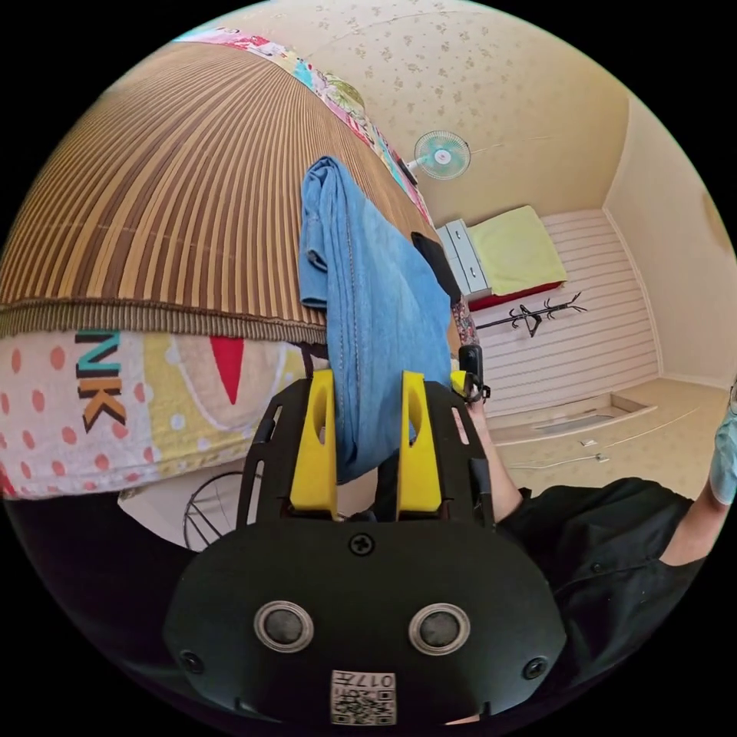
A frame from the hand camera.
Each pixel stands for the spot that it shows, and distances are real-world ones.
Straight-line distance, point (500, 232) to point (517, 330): 1.12 m.
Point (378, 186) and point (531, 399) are 2.64 m apart.
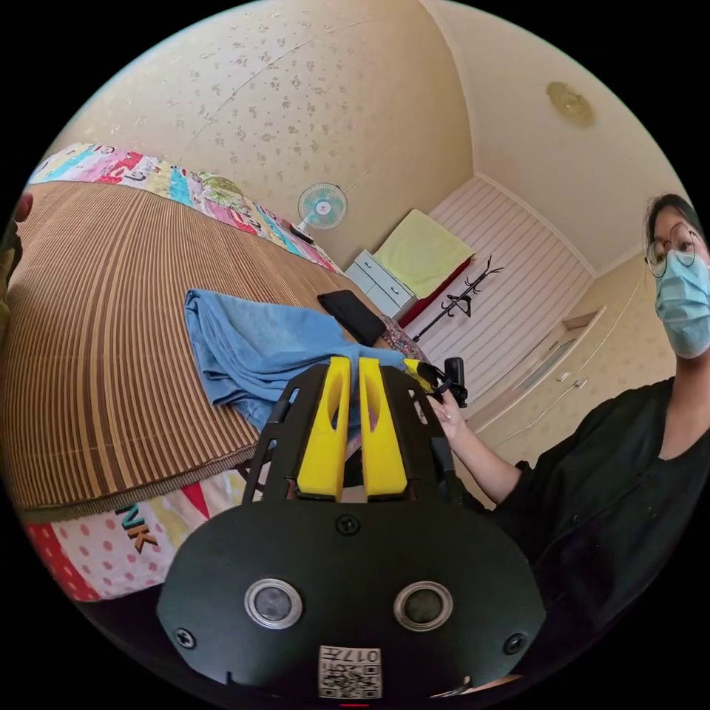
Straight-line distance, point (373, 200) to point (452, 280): 1.29 m.
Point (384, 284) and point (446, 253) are 0.81 m apart.
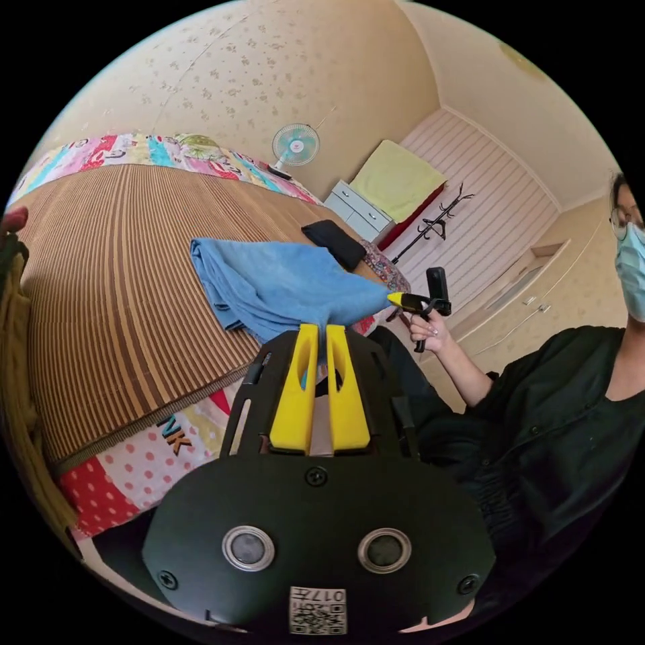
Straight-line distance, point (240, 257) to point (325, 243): 0.45 m.
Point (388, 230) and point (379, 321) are 1.90 m apart.
